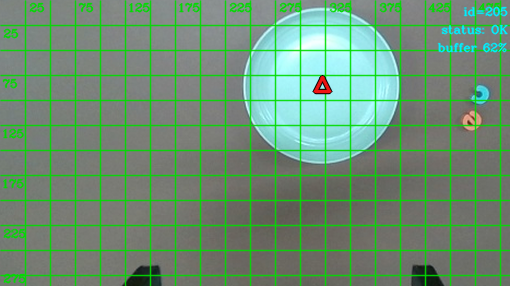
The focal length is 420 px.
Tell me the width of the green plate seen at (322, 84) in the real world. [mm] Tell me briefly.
Looks like 198 millimetres.

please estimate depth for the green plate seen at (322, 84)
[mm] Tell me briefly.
556 millimetres, roughly.

